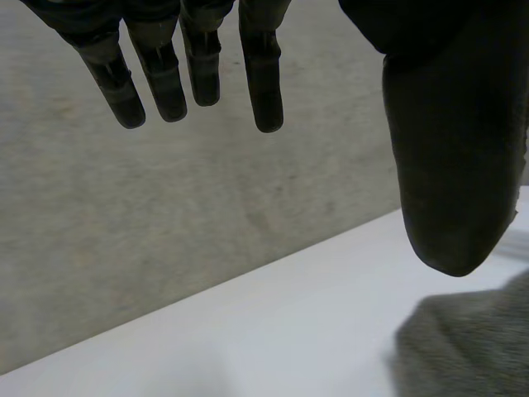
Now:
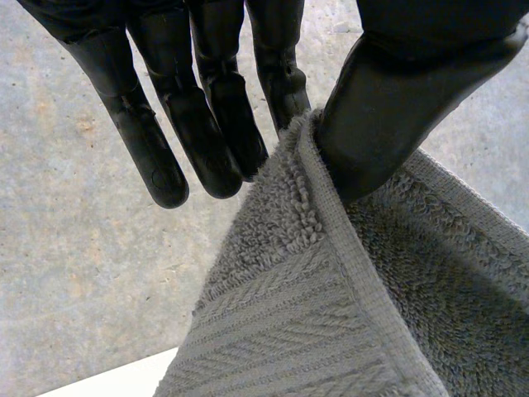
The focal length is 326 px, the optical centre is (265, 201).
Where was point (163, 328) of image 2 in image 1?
[162, 287]
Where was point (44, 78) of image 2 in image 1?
[14, 61]
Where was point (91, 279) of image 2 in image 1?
[91, 249]
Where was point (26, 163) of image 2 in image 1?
[11, 147]
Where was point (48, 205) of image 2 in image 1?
[41, 185]
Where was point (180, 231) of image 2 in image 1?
[168, 199]
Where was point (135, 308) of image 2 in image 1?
[135, 272]
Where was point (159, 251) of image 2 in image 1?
[151, 219]
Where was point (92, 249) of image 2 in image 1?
[89, 222]
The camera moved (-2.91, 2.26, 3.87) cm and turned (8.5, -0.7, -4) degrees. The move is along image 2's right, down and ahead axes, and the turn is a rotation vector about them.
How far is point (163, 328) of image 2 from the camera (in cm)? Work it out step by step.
In image 1: (162, 287)
Lens distortion: small
With the camera's turn undone = (162, 287) rotated by (-8.5, 0.7, 4) degrees = (154, 333)
Disparity in x = 154 − 163 = -9 px, too small to triangulate
Depth by eye ≈ 57.5 cm
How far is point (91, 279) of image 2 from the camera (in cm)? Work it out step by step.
In image 1: (91, 249)
Lens distortion: small
With the camera's turn undone = (91, 249) rotated by (-8.5, 0.7, 4) degrees = (86, 287)
Disparity in y = 287 − 279 = 8 px, too small to triangulate
Depth by eye ≈ 53.5 cm
